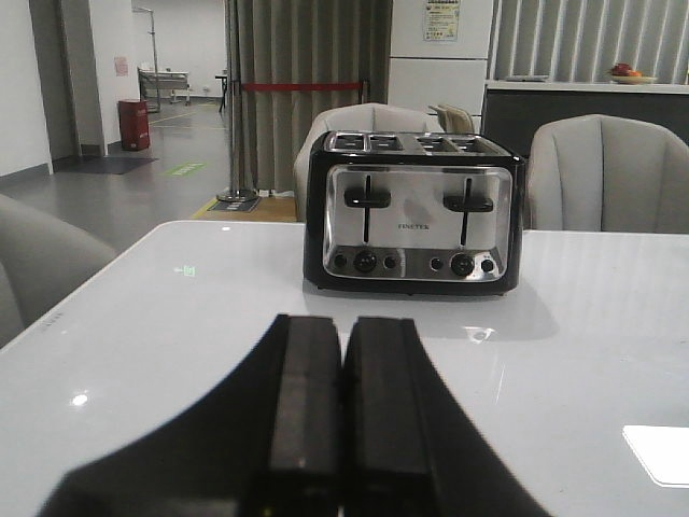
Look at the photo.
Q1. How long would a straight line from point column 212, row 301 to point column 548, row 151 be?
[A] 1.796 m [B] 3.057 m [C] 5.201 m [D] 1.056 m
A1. [D] 1.056 m

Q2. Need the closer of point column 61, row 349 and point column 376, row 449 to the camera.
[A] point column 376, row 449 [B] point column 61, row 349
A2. [A] point column 376, row 449

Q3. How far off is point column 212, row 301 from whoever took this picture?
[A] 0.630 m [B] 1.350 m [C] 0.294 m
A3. [A] 0.630 m

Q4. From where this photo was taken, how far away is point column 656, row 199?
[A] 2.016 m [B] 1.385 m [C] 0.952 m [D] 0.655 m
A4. [B] 1.385 m

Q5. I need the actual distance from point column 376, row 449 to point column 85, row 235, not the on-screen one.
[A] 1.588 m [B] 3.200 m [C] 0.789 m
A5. [C] 0.789 m

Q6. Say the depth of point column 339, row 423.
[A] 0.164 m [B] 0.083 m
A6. [B] 0.083 m

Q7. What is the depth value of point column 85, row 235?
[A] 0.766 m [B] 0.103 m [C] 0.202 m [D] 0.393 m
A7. [A] 0.766 m

